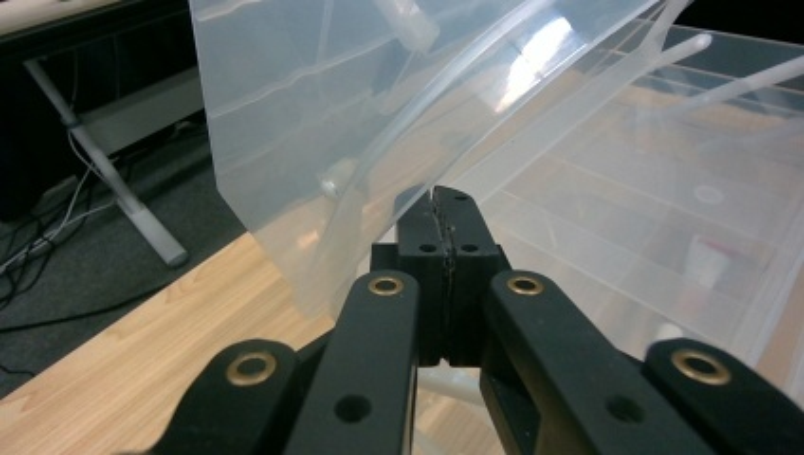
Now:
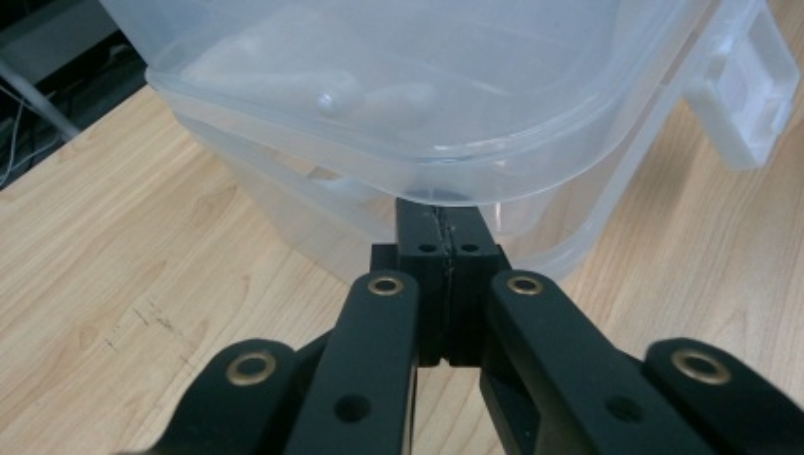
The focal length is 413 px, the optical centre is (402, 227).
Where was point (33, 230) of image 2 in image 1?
[140, 376]
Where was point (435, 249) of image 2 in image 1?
on the gripper
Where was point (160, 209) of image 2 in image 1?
hidden
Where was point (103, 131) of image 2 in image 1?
[208, 275]
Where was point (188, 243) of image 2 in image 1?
hidden
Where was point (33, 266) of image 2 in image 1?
[138, 418]
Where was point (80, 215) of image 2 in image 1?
[185, 367]
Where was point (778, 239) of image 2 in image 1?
out of view
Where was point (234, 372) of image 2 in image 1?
on the gripper
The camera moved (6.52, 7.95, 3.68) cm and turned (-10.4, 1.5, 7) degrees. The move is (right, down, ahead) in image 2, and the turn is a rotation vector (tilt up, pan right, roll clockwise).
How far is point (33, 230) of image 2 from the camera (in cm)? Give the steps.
Same point in image 1: (140, 376)
Lens distortion: small
Corrected for the turn = (140, 376) rotated by (10.4, -1.5, -7) degrees = (154, 327)
Parallax in x = 154 - 33 = 121 px
Pixels from centre = 154 - 402 = -248 px
Depth = (focal length × move right - pixels from centre × move ahead) / parallax = (413 × 6.52 - (-248) × 3.68) / 121 = (2692.76 - (-912.64)) / 121 = 3605.4 / 121 = 29.8 cm
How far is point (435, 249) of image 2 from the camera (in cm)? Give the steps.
Same point in image 1: it moves with the camera, so can't triangulate
Estimated depth ≈ 8.9 cm
